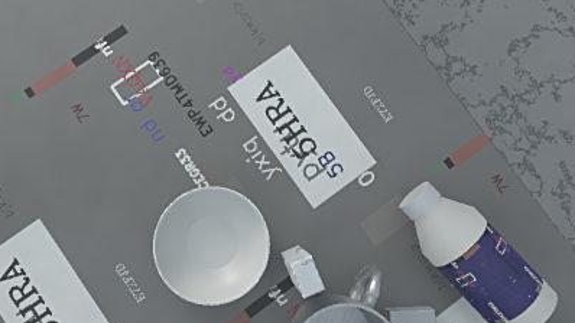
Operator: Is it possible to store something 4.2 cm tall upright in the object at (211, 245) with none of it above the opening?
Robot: no
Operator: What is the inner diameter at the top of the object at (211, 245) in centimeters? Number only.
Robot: 8.6
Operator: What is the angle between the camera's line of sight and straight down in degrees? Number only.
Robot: 6
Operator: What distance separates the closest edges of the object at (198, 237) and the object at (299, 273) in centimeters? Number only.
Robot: 1.1
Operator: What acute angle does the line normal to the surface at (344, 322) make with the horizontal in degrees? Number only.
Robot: 90
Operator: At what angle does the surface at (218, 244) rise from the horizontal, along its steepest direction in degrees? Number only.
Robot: 0
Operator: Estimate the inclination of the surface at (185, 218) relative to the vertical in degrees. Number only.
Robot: 57
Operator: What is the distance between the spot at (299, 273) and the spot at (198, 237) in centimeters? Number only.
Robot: 10.8
